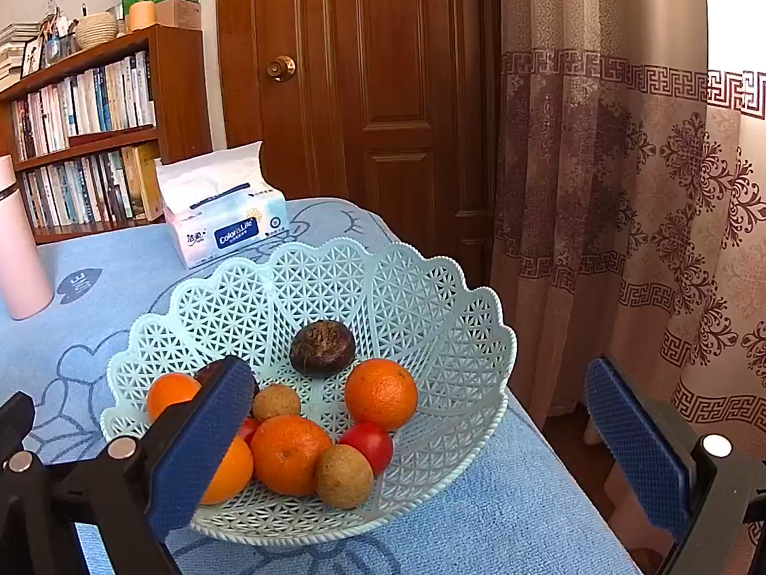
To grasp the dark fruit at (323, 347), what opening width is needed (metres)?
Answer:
Just about 0.040 m.
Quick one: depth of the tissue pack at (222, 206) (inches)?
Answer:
I'd estimate 15.7 in.
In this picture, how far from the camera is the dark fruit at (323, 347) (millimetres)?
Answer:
238 mm from the camera.
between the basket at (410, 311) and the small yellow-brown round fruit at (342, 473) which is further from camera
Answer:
The basket is the farther one.
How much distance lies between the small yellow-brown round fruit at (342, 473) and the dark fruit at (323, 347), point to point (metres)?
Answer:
Around 0.099 m, point to point.
